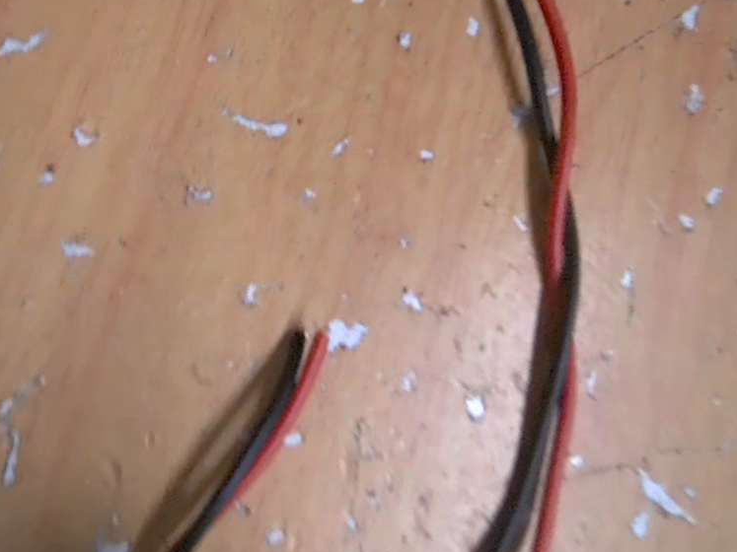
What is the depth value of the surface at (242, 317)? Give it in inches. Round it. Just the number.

5

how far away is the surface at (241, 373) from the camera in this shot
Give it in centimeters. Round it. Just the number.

13

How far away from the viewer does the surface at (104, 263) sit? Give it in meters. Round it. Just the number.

0.13

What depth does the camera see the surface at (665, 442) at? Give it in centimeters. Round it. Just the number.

16

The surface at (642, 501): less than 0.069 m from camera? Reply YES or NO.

NO

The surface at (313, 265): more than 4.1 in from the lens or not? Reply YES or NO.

YES

